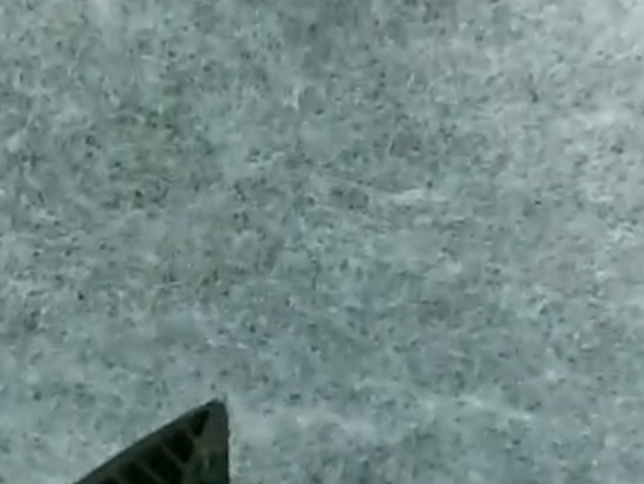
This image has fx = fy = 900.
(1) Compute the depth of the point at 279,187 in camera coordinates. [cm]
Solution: 15.3
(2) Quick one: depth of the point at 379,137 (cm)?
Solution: 15.3
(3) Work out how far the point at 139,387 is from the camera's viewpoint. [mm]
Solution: 150
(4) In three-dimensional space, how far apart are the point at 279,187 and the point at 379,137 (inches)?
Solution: 0.7
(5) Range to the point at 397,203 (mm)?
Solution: 153
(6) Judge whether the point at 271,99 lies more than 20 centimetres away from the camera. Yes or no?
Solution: no
